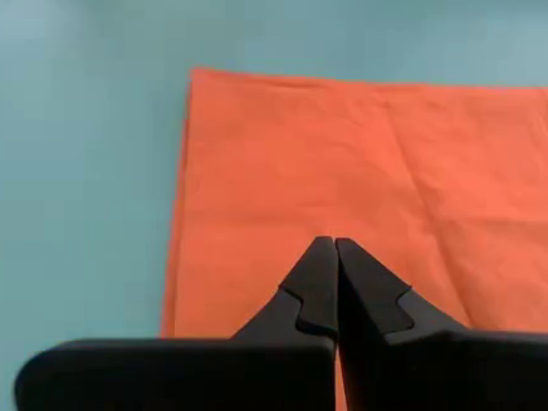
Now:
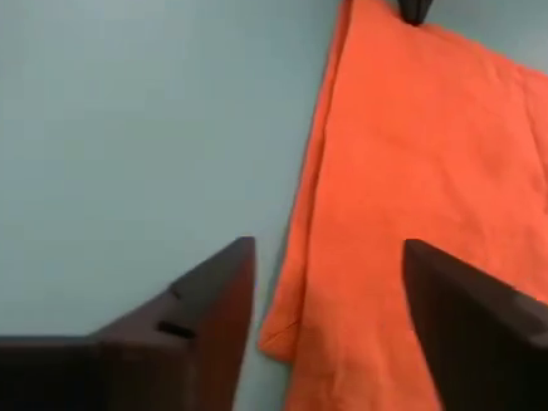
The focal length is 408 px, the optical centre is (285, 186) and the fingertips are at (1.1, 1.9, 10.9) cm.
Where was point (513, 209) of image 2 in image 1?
[390, 242]
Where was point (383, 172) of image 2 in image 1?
[245, 254]
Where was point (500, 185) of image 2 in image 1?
[373, 221]
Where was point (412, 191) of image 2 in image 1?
[277, 261]
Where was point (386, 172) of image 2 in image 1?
[248, 253]
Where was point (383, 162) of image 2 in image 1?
[244, 243]
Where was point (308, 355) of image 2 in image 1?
out of view
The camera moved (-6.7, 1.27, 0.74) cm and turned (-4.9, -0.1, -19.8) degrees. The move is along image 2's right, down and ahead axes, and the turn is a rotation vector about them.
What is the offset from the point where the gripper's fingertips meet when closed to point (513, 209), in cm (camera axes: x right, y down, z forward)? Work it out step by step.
Match in image 1: (390, 242)
Lens distortion: small
Corrected for the turn = (390, 242) rotated by (4.9, 0.1, 19.8) degrees = (371, 239)
Parallax in x = 371 − 513 = -142 px
Pixels from centre = 371 − 285 = 86 px
Depth = (focal length × move right − pixels from centre × move ahead) ÷ parallax = (408 × (-6.7) − 86 × 0.74) ÷ (-142) = (-2733.6 − 63.64) ÷ (-142) = -2797.24 ÷ (-142) = 19.7 cm
Right of the camera = (x − centre x) × depth ÷ focal length = (513 − 285) × 19.7 ÷ 408 = 11.0 cm
Down from the camera = (y − centre y) × depth ÷ focal length = (209 − 186) × 19.7 ÷ 408 = 1.1 cm
Offset = (right, down, depth) − fingertips = (11.0, 1.1, 19.7) − (1.1, 1.9, 10.9) = (9.9, -0.8, 8.8) cm
Between the fingers? no
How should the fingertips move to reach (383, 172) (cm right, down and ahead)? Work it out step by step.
Match in image 1: (245, 254)
Lens distortion: small
Corrected for the turn = (245, 254) rotated by (4.9, 0.1, 19.8) degrees = (232, 202)
Parallax in x = 232 − 383 = -151 px
Pixels from centre = 232 − 285 = -53 px
Depth = (focal length × move right − pixels from centre × move ahead) ÷ parallax = (408 × (-6.7) − (-53) × 0.74) ÷ (-151) = (-2733.6 − (-39.22)) ÷ (-151) = -2694.38 ÷ (-151) = 17.8 cm
Right of the camera = (x − centre x) × depth ÷ focal length = (383 − 285) × 17.8 ÷ 408 = 4.3 cm
Down from the camera = (y − centre y) × depth ÷ focal length = (172 − 186) × 17.8 ÷ 408 = -0.6 cm
Offset = (right, down, depth) − fingertips = (4.3, -0.6, 17.8) − (1.1, 1.9, 10.9) = (3.2, -2.5, 6.9) cm
Between the fingers? no
